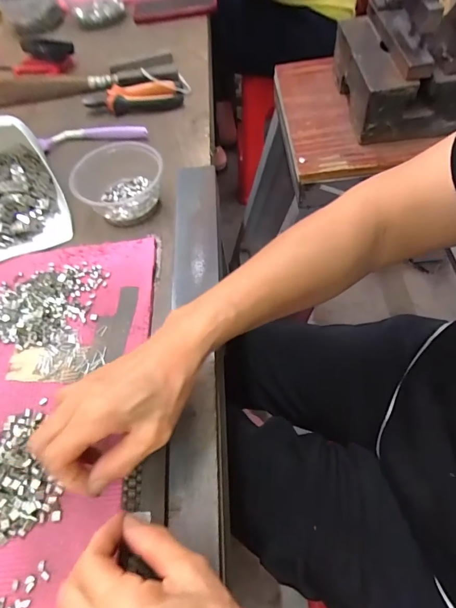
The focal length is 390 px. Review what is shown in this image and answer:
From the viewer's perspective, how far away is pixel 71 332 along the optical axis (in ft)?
1.239

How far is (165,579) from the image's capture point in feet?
0.730

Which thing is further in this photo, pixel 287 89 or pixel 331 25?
pixel 331 25

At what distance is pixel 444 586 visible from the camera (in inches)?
13.52

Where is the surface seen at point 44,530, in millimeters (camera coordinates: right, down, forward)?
(-138, 170, 289)

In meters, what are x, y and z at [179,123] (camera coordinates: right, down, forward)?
(-0.069, -0.259, 0.552)

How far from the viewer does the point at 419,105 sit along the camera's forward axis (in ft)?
1.680

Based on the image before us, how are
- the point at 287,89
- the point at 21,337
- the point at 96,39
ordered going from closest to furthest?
1. the point at 21,337
2. the point at 287,89
3. the point at 96,39

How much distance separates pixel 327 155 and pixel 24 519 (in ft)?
1.780

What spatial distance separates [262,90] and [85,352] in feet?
3.481

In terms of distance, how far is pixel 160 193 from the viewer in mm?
485

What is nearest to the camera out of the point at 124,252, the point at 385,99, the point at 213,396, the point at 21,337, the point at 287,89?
the point at 213,396

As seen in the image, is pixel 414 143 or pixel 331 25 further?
pixel 331 25

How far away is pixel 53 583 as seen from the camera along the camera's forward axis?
270mm

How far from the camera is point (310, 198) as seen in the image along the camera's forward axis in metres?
0.571

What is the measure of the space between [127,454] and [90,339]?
149 mm

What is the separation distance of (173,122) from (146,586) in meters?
0.542

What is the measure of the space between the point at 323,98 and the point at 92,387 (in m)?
0.600

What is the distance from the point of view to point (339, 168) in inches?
21.11

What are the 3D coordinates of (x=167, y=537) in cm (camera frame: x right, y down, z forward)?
(-3.8, 14.9, 24.6)

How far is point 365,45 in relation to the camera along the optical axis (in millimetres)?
556

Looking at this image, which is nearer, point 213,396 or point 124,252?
point 213,396

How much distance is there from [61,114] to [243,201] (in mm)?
986
